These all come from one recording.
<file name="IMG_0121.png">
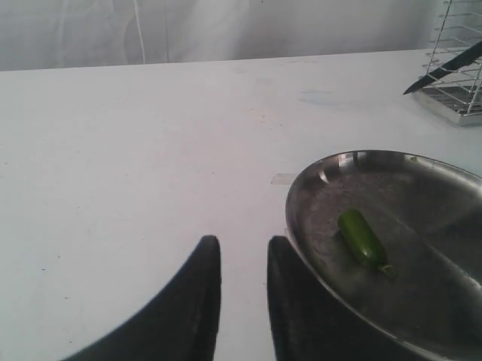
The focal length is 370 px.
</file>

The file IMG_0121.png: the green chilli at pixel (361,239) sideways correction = right by 10.1 cm
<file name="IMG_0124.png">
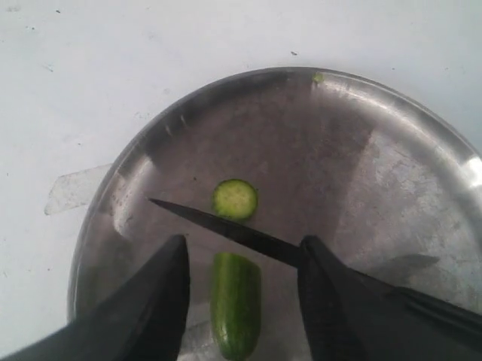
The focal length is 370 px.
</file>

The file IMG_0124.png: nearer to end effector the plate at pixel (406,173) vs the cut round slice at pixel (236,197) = the cut round slice
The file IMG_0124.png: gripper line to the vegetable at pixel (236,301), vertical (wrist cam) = down by 4.7 cm
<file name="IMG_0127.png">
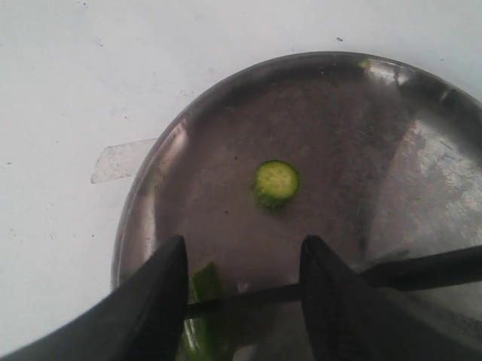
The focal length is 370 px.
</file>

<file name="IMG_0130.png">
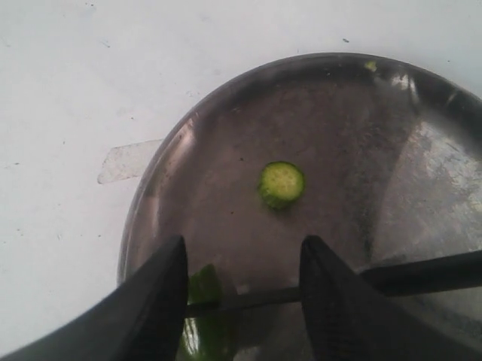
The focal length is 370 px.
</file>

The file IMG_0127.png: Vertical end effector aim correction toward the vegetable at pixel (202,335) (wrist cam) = down
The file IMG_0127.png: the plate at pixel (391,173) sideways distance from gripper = right by 9.0 cm
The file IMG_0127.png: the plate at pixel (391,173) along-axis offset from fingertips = 10.8 cm
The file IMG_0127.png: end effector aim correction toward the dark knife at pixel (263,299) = right by 1.0 cm, then down by 5.8 cm
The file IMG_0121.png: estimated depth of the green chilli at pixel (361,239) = 31.5 cm
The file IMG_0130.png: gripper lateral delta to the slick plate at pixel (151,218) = left by 4.8 cm
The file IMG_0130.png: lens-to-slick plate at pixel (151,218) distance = 19.3 cm
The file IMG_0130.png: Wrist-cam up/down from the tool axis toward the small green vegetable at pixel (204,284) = down
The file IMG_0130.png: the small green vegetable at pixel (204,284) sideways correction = left by 2.0 cm
